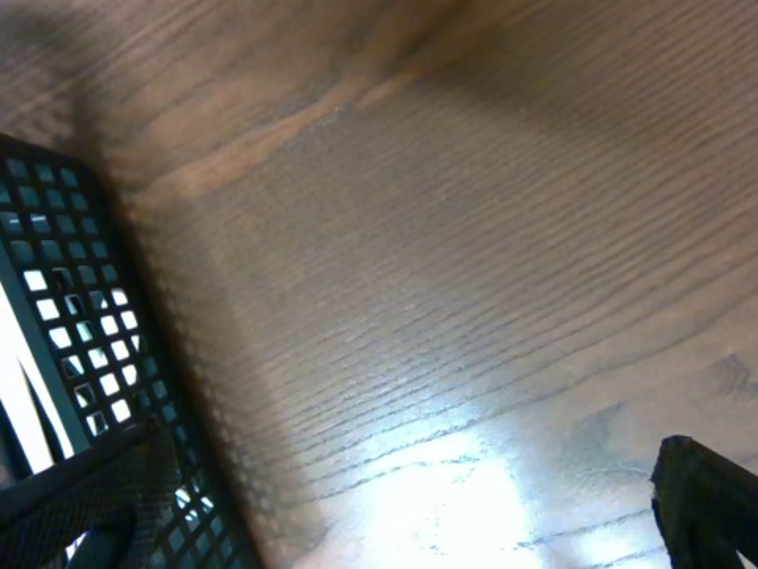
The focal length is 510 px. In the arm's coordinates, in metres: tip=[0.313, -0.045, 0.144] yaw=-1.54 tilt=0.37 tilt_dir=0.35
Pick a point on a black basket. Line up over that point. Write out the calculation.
Black basket: pixel (27, 188)
Going straight down, the gripper lands at: (450, 329)
Offset right in the picture: about -0.177 m
Offset up in the picture: about 0.063 m
Picture right, in the arm's axes = (cos(yaw), sin(yaw)) = (cos(-1.54), sin(-1.54)) = (0.031, -1.000)
Picture up, in the arm's axes = (-sin(yaw), cos(yaw)) = (1.000, 0.031)
Move = offset right * picture right + offset up * picture up = -0.177 * (0.031, -1.000) + 0.063 * (1.000, 0.031) = (0.058, 0.179) m
Target = tip + move = (0.313, -0.045) + (0.058, 0.179) = (0.371, 0.134) m
Distance to move = sqrt(0.058^2 + 0.179^2) = 0.188 m
Lined up before moving (within 0.02 m)? 0.188 >= 0.02, so no
